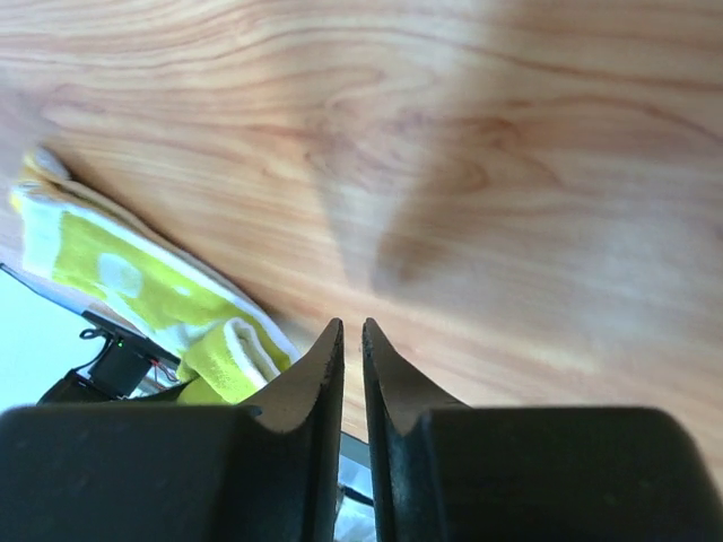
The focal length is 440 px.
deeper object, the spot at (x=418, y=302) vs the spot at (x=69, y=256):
spot at (x=69, y=256)
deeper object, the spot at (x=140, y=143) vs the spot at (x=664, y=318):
spot at (x=140, y=143)
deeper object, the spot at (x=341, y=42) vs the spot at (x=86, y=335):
spot at (x=86, y=335)
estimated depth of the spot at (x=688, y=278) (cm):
8.5
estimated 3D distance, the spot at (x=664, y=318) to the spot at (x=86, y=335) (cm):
70.2
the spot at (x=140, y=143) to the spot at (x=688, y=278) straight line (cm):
15.7
